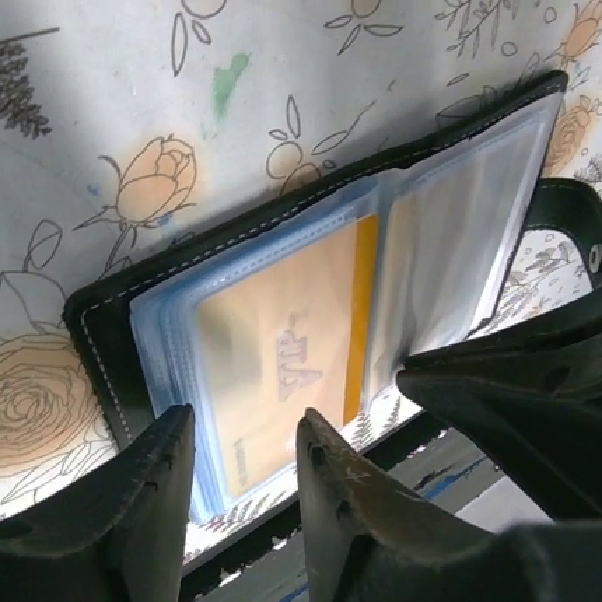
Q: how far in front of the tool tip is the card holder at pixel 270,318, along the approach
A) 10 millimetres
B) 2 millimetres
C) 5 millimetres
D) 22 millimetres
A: D
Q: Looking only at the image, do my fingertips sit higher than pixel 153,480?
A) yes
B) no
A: A
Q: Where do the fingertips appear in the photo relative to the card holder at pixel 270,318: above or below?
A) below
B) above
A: A
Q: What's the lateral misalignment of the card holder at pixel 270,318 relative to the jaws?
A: right: 7 millimetres
